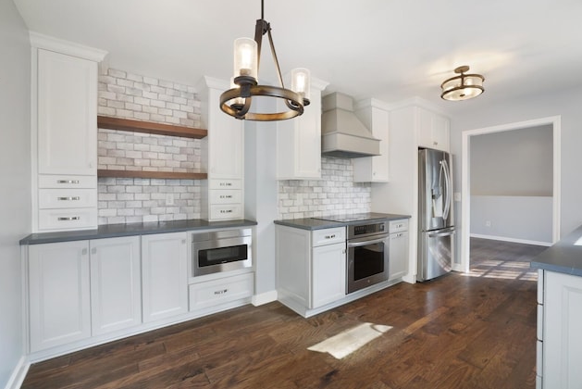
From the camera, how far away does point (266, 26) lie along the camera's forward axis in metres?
1.36

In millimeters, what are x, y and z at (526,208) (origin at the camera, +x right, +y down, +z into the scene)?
(5396, 329, 6148)

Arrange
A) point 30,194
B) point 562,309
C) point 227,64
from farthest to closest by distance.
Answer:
point 227,64, point 30,194, point 562,309

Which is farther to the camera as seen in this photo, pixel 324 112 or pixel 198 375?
pixel 324 112

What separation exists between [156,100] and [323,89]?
1866 mm

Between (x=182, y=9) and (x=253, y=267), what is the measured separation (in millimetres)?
2397

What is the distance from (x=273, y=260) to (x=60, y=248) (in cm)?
192

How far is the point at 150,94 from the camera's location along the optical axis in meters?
2.87

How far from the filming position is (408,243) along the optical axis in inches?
145

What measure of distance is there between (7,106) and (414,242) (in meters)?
4.19

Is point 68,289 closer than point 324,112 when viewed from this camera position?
Yes

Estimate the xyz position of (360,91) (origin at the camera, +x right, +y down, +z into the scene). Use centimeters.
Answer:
(88, -132, 339)

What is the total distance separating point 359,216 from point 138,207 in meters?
2.64

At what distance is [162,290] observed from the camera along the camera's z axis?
7.95 feet

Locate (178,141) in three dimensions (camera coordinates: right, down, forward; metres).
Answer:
(-1.28, -0.60, 3.02)

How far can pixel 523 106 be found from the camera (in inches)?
142

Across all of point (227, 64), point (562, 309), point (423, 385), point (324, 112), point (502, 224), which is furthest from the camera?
point (502, 224)

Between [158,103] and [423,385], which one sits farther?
[158,103]

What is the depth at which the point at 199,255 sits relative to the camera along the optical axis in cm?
261

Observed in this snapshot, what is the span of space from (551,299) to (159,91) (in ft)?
11.6

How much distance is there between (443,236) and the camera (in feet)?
12.6

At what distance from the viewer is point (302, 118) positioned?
2938mm

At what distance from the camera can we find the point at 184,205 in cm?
304
